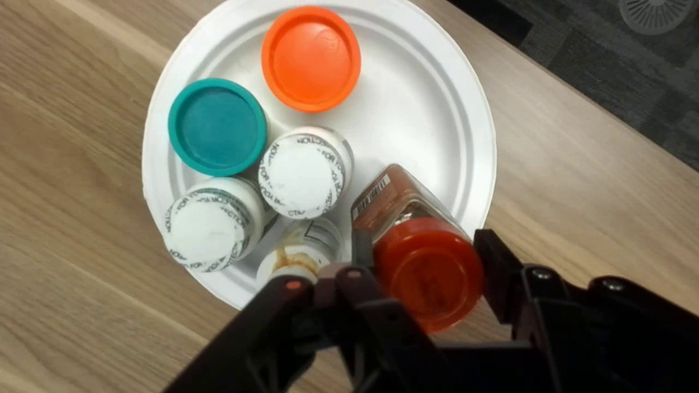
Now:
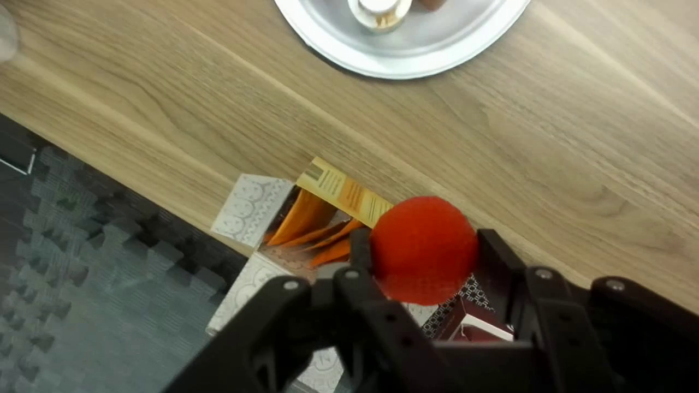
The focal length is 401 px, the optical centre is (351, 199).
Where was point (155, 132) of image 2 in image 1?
[21, 377]
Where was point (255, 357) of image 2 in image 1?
on the gripper
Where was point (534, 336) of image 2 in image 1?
on the gripper
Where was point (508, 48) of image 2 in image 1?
hidden
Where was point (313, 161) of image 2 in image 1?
out of view
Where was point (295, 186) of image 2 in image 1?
out of view
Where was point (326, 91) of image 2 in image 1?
hidden
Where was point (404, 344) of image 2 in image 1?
on the gripper
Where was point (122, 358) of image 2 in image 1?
out of view
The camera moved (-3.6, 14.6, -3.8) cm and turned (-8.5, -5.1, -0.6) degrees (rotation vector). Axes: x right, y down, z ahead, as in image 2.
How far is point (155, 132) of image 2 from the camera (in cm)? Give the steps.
In image 1: (21, 377)
Lens distortion: small
Without the rotation = (21, 377) rotated by (8.5, 5.1, 0.6) degrees = (90, 298)
Shift in y = 298 - 132 = 166 px
Pixels from centre = 298 - 199 = 99 px
Depth = (focal length * move down - pixels from centre * move ahead) / shift = (401 * 14.6 - 99 * (-3.8)) / 166 = (5854.6 - (-376.2)) / 166 = 6230.8 / 166 = 37.5 cm
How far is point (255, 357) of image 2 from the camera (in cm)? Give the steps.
In image 1: it moves with the camera, so can't triangulate
Estimated depth: about 9.0 cm
